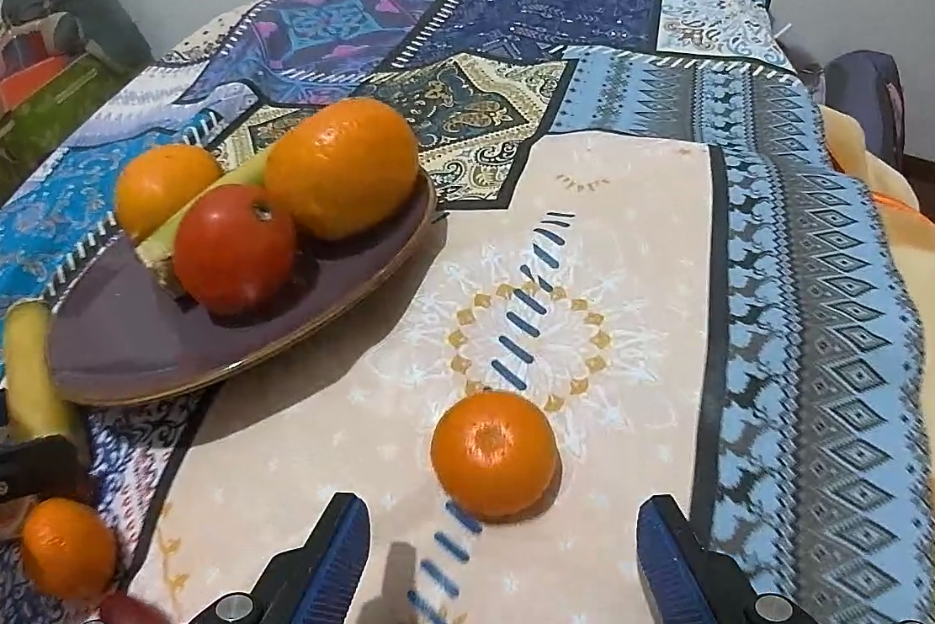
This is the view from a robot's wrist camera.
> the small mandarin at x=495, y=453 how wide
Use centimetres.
3.3 cm
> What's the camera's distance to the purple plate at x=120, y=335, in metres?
Roughly 0.188 m from the viewpoint.
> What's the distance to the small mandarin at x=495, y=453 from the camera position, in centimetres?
It's about 13.2 cm away.
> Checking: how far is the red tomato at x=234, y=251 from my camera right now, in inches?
6.3 in, roughly.
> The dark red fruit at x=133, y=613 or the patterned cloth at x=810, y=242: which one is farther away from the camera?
The patterned cloth.
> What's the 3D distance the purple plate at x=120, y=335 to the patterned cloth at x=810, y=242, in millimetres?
Roughly 302 mm in a straight line.
